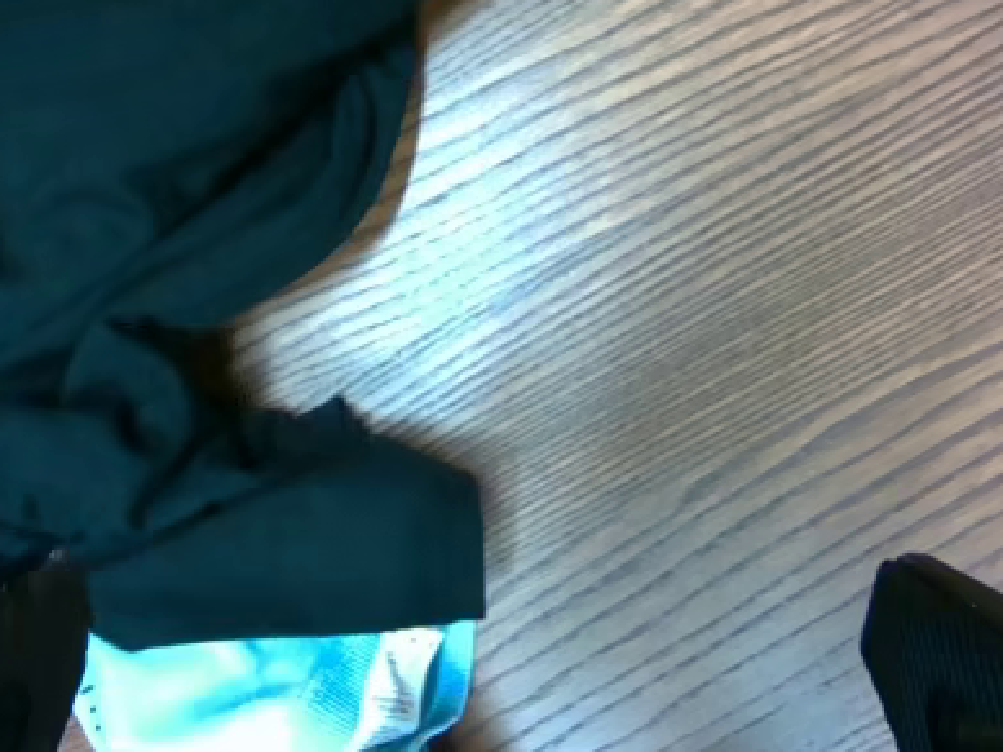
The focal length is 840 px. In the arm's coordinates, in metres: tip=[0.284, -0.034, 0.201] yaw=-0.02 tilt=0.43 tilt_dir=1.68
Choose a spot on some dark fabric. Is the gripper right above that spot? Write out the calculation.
Dark fabric: pixel (32, 96)
Going straight down, the gripper lands at: (511, 384)
Gap right in the picture ≈ -0.174 m
Gap up in the picture ≈ 0.104 m
Picture right, in the arm's axes = (cos(yaw), sin(yaw)) = (cos(-0.02), sin(-0.02)) = (1.000, -0.020)
Picture up, in the arm's axes = (-sin(yaw), cos(yaw)) = (0.020, 1.000)
Move = gap right × picture right + gap up × picture up = -0.174 × (1.000, -0.020) + 0.104 × (0.020, 1.000) = (-0.172, 0.107) m
Goal = tip + move = (0.284, -0.034) + (-0.172, 0.107) = (0.112, 0.073) m
Distance to move = √((-0.172)² + 0.107²) = 0.203 m
Lined up (within 0.02 m)? 0.203 ≥ 0.02, so no
